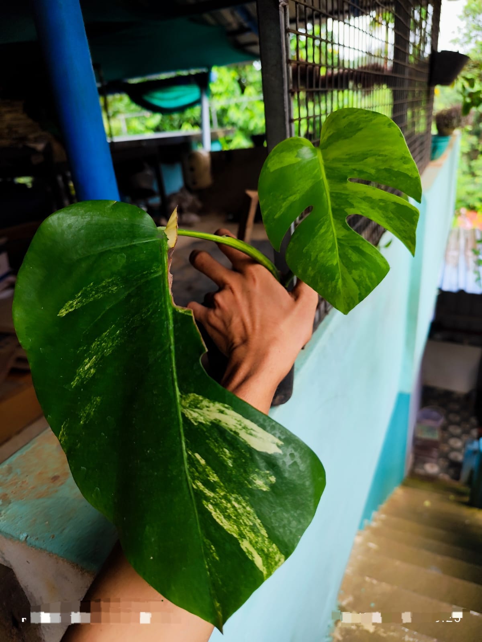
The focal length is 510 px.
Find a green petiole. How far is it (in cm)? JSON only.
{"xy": [233, 244], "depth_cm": 44.5}
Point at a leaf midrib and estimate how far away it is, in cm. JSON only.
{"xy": [182, 430], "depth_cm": 33.5}
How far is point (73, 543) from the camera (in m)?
0.459
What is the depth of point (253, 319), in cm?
44.3
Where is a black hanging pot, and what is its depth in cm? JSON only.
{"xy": [446, 67], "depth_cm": 195.9}
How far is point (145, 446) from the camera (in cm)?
33.4
